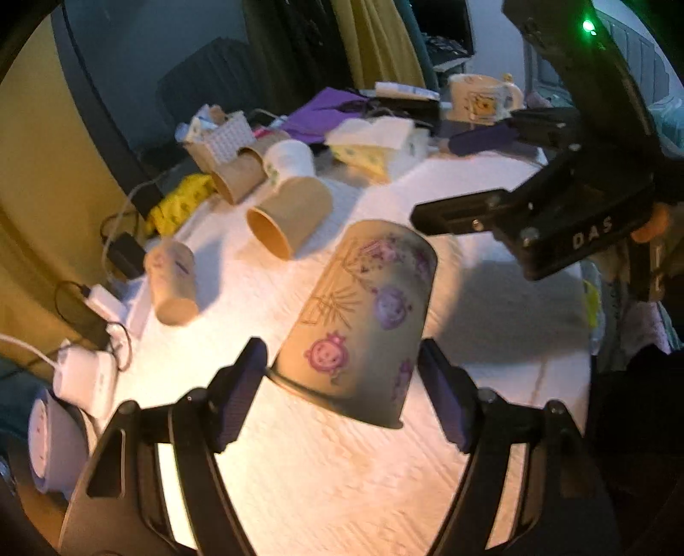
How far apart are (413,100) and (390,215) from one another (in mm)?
287

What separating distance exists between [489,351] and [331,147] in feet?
1.063

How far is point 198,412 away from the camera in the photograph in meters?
0.063

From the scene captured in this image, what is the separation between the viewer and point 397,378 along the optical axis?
88 millimetres

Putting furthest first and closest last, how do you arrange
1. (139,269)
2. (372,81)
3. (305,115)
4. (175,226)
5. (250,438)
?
1. (372,81)
2. (305,115)
3. (175,226)
4. (139,269)
5. (250,438)

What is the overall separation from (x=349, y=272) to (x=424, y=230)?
52mm

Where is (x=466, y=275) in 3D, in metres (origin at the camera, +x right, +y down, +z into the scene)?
(0.112, -0.001, 0.212)

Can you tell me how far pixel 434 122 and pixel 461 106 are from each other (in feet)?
0.192

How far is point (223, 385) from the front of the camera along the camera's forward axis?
7.7 cm

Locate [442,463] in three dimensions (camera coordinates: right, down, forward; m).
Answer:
(0.069, 0.125, 0.133)

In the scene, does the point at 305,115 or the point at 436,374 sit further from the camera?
the point at 305,115

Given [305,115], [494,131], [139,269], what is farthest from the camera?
[305,115]

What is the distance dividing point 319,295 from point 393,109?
1.406ft

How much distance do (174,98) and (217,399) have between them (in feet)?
2.122

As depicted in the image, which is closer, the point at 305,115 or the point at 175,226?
the point at 175,226

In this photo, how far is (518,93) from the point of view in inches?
11.65

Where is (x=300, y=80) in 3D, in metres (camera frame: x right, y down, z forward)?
(-0.153, -0.766, 0.802)

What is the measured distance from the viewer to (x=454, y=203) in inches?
4.10

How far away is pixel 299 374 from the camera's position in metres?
0.083

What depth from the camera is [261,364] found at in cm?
10.5

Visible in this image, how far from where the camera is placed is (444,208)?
10.7 centimetres

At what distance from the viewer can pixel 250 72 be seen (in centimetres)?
63.2

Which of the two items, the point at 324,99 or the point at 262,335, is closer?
the point at 262,335
